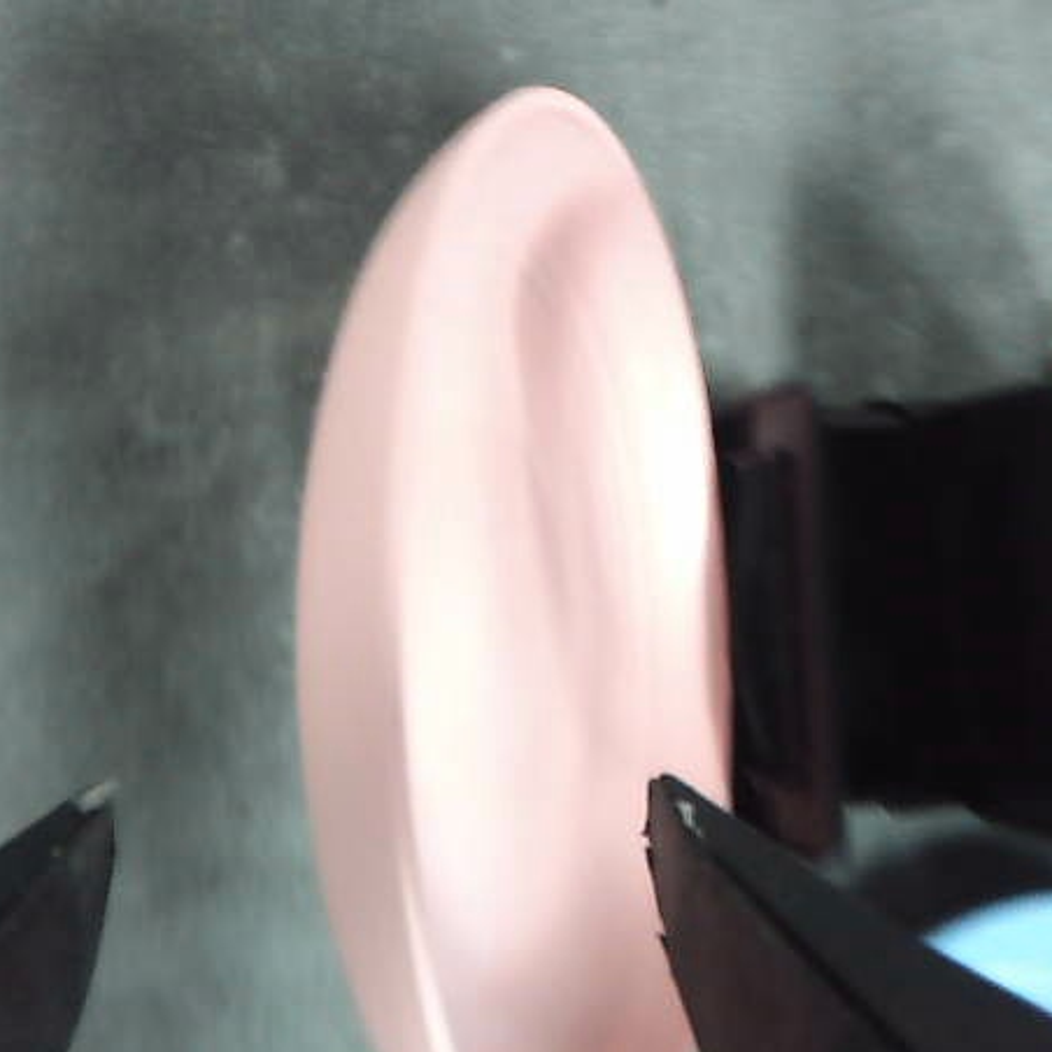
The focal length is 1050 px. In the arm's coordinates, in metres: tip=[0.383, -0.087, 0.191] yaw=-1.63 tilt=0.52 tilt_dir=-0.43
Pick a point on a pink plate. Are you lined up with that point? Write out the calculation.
Pink plate: at (517, 606)
Spot straight below the gripper: (362, 799)
Gap right in the picture ≈ 0.055 m
Gap up in the picture ≈ 0.034 m
Picture right, in the arm's axes = (cos(yaw), sin(yaw)) = (cos(-1.63), sin(-1.63)) = (-0.059, -0.998)
Picture up, in the arm's axes = (-sin(yaw), cos(yaw)) = (0.998, -0.059)
Move = gap right * picture right + gap up * picture up = 0.055 * (-0.059, -0.998) + 0.034 * (0.998, -0.059) = (0.031, -0.057) m
Target = tip + move = (0.383, -0.087) + (0.031, -0.057) = (0.414, -0.144) m
Distance to move = sqrt(0.031^2 + (-0.057)^2) = 0.065 m
Lined up (within 0.02 m)? 0.065 >= 0.02, so no
